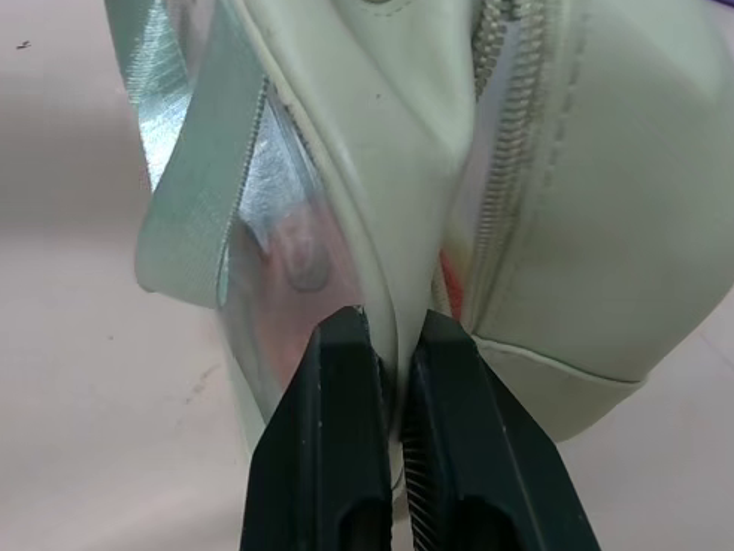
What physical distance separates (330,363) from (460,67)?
1.72 inches

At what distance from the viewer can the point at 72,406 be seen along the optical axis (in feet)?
0.621

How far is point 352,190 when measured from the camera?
7.8 cm

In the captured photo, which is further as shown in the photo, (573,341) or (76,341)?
(76,341)

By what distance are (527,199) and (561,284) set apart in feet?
0.069

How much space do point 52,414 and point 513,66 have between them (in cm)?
17.9

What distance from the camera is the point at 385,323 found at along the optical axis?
0.079m

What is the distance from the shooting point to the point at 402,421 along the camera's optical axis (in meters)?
0.080

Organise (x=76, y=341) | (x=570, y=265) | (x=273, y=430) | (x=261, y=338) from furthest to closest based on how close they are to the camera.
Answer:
(x=76, y=341) > (x=261, y=338) > (x=570, y=265) > (x=273, y=430)

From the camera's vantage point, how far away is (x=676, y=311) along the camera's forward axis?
0.110m

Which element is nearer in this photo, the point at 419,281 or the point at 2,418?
the point at 419,281

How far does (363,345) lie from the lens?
76mm

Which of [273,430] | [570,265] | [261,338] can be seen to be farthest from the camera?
[261,338]

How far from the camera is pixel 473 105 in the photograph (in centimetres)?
8.2

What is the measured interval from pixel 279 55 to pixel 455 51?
2.5cm

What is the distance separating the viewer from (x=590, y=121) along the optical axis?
85 millimetres

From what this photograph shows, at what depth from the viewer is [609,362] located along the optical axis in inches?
4.66

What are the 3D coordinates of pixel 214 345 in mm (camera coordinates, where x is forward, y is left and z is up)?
(210, 55, -25)

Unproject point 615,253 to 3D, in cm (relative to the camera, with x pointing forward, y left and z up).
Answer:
(9.9, -4.1, 0.4)

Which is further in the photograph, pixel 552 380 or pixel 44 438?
pixel 44 438

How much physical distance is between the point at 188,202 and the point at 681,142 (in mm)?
105

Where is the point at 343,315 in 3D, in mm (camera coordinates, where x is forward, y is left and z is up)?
(81, 3, -6)
